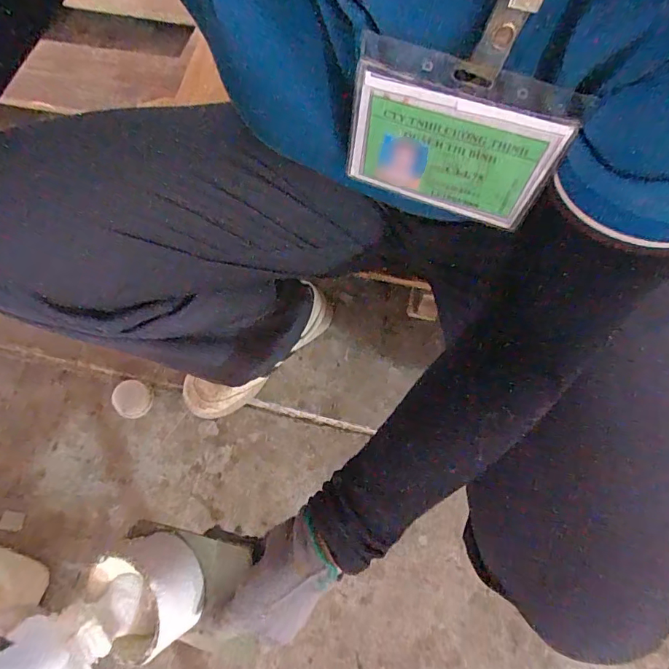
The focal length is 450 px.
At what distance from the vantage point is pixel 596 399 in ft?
1.090

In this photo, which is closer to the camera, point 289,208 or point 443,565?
point 289,208

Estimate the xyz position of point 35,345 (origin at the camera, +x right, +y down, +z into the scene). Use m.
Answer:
(-0.438, 0.015, 0.660)

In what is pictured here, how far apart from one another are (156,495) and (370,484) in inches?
14.95

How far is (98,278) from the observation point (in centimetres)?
30.9

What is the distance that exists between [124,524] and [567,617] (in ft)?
1.651

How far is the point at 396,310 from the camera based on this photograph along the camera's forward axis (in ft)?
2.206

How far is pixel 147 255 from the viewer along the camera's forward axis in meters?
0.326

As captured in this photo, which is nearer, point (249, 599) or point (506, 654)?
point (249, 599)

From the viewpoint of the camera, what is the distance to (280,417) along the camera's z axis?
0.616 meters

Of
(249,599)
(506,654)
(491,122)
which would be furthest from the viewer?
(506,654)

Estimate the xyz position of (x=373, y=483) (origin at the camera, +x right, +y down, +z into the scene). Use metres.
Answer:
(0.028, 0.106, 0.319)

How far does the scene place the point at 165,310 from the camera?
0.344 metres

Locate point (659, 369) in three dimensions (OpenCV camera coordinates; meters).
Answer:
(0.231, 0.025, 0.320)

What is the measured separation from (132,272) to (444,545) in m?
0.469

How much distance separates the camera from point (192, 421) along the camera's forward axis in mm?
613

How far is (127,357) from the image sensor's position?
648 mm

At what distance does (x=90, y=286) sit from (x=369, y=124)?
213 millimetres

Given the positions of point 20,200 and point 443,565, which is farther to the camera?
point 443,565

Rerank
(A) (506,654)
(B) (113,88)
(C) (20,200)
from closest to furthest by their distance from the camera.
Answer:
(C) (20,200), (A) (506,654), (B) (113,88)

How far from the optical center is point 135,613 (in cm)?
36.1

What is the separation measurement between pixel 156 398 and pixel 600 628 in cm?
54.5

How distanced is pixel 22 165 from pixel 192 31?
24.98 inches
